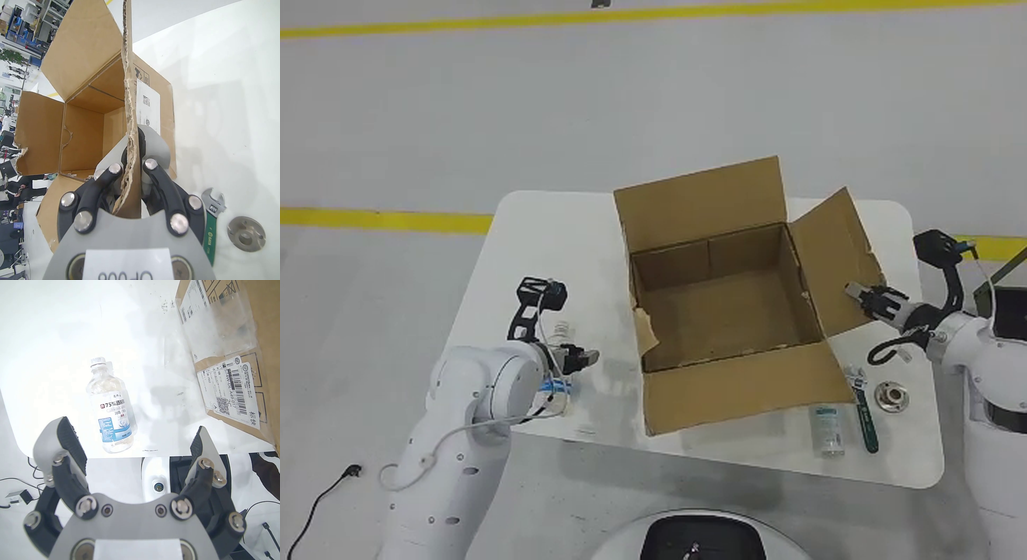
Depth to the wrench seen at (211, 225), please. roughly 0.235 m
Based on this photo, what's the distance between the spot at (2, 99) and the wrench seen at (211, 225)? roughly 7.322 m
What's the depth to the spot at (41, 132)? roughly 0.347 m
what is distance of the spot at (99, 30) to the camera roughly 0.202 m
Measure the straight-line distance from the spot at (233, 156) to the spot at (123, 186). roughly 0.227 m
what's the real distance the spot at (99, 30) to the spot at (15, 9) roughly 6.079 m
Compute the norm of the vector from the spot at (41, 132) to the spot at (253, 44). roughly 0.538 m
